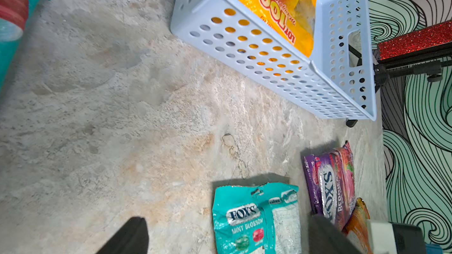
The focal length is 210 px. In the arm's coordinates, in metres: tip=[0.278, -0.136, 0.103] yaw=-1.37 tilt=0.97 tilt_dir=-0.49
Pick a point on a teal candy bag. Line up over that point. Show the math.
Teal candy bag: at (255, 214)
Where the gripper would land: (142, 197)
Gap right in the picture ≈ 0.122 m
Gap up in the picture ≈ -0.029 m
Picture right, in the arm's axes = (cos(yaw), sin(yaw)) = (cos(-1.37), sin(-1.37)) = (0.199, -0.980)
Picture up, in the arm's axes = (-sin(yaw), cos(yaw)) = (0.980, 0.199)
Move = gap right × picture right + gap up × picture up = 0.122 × (0.199, -0.980) + (-0.029) × (0.980, 0.199) = (-0.004, -0.125) m
Target = tip + move = (0.278, -0.136) + (-0.004, -0.125) = (0.274, -0.261) m
Distance to move = √((-0.004)² + (-0.125)²) = 0.125 m
Lined up to begin with (within 0.02 m)? 0.125 ≥ 0.02, so no
